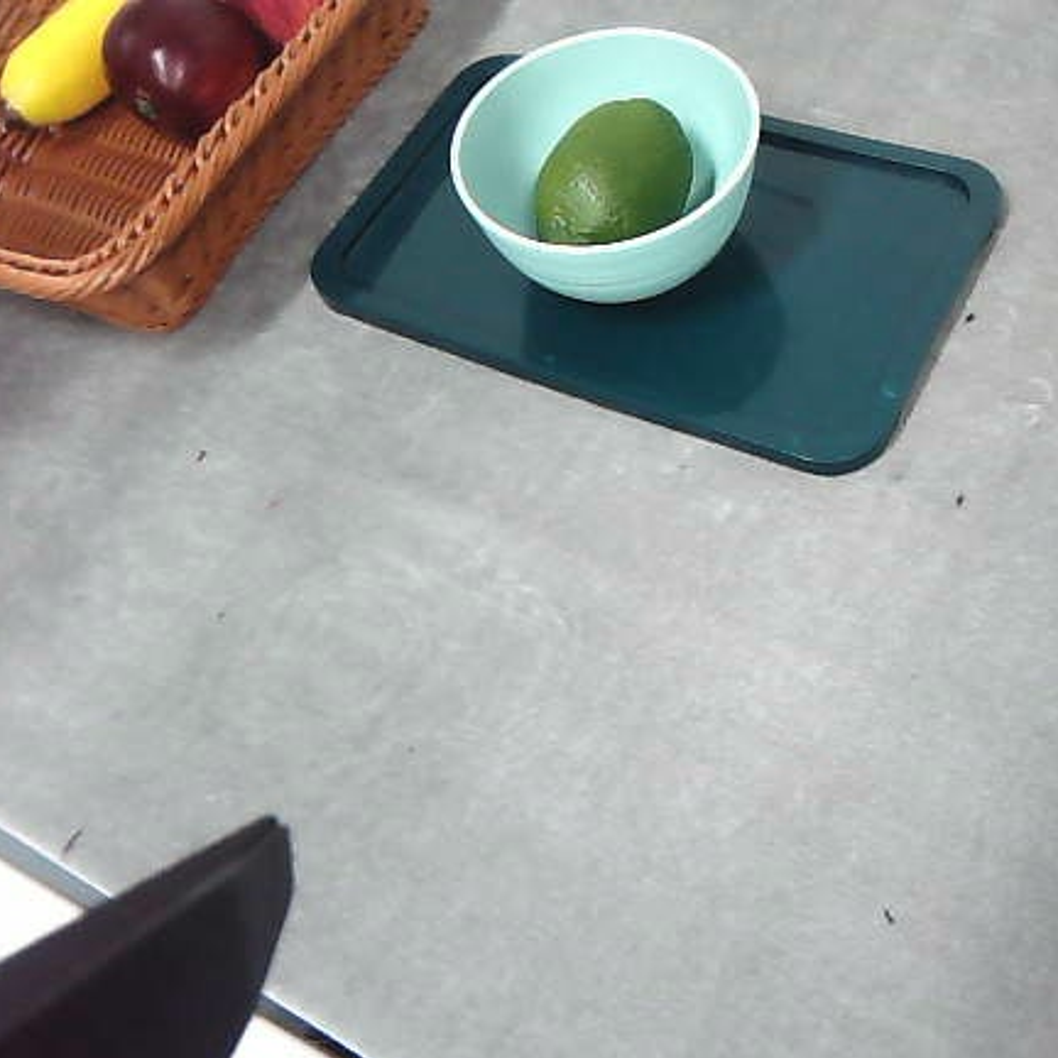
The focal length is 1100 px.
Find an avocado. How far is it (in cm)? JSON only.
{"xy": [615, 172], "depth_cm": 40.9}
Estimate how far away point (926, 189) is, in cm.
46.7
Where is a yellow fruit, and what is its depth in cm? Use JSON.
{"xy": [60, 64], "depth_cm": 50.8}
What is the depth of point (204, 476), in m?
0.45
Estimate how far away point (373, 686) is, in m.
0.39
